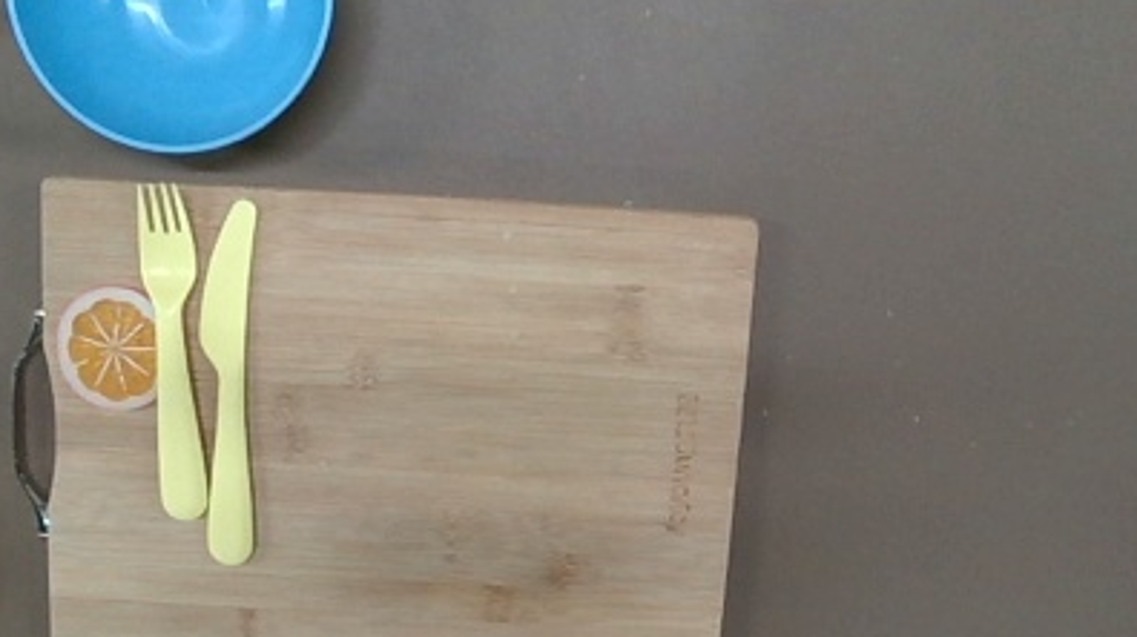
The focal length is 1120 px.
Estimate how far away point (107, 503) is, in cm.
53.0
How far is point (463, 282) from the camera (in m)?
0.51
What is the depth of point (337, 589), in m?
0.54
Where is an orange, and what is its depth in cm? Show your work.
Pixel: (107, 322)
Endpoints: (107, 288), (107, 408)
Apparent size = 408 - 288 = 120 px
Actual size ≈ 5.6 cm
Depth = focal length * actual size / apparent size = 1120 * 5.6 / 120 = 52.3 cm
